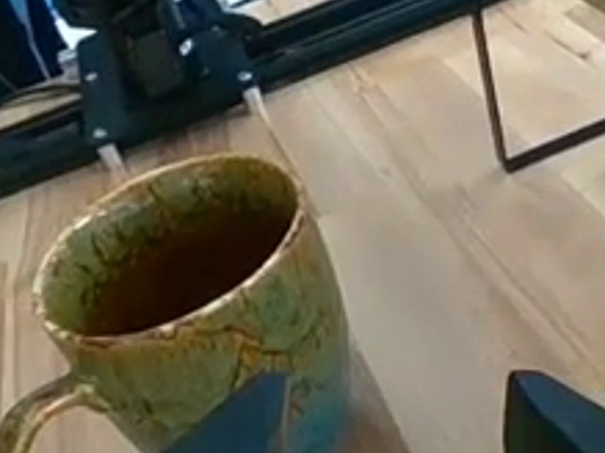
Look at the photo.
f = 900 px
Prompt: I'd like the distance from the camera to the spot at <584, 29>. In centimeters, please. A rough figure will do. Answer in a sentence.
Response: Looking through the camera, the spot at <584, 29> is about 59 cm away.

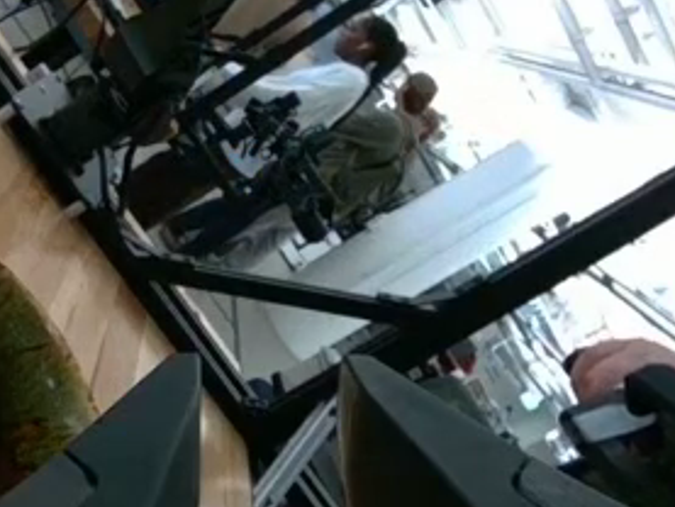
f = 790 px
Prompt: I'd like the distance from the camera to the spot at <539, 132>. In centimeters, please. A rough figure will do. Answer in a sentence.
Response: Looking through the camera, the spot at <539, 132> is about 528 cm away.

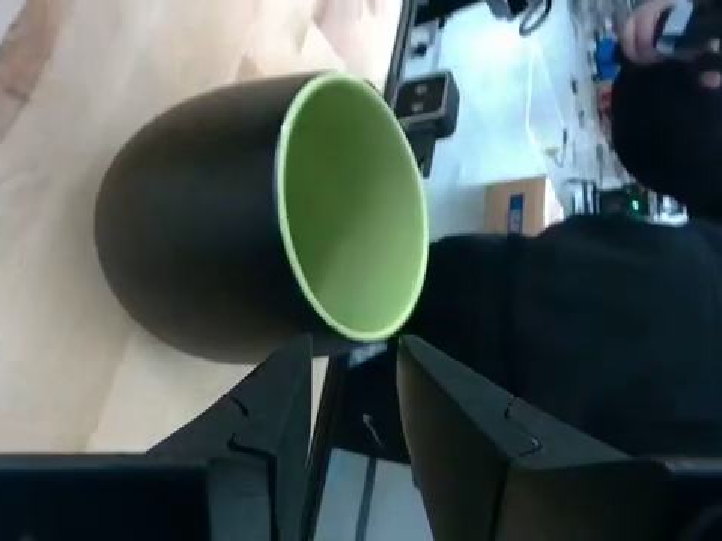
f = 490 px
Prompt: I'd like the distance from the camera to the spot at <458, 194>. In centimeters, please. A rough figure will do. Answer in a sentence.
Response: Looking through the camera, the spot at <458, 194> is about 197 cm away.

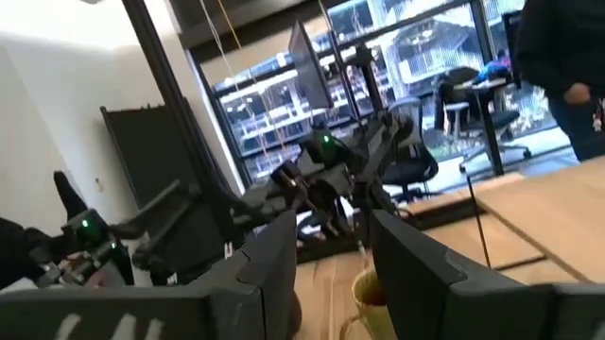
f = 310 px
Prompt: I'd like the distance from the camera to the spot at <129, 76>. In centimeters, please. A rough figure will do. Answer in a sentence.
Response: Looking through the camera, the spot at <129, 76> is about 335 cm away.

